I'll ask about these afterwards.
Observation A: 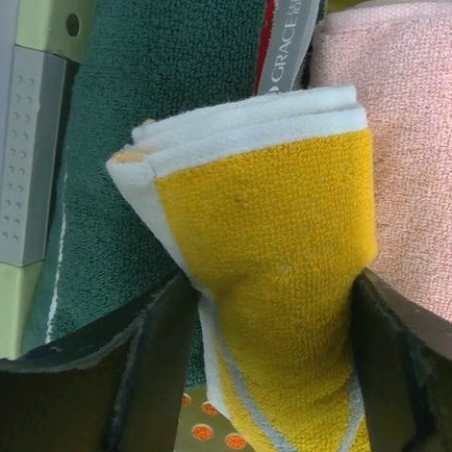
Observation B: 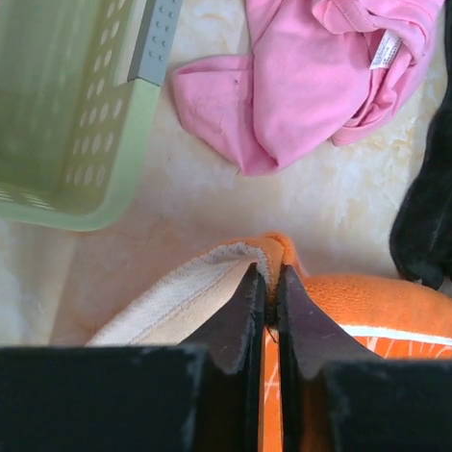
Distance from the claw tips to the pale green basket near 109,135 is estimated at 9.2 centimeters.
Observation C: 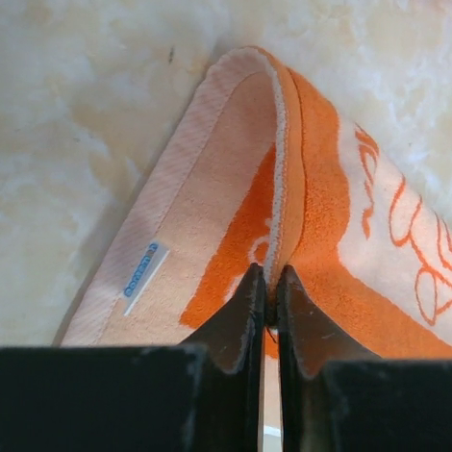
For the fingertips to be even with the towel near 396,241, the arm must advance 10.6 centimeters.
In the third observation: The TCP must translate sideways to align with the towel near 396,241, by 9.2 centimeters right.
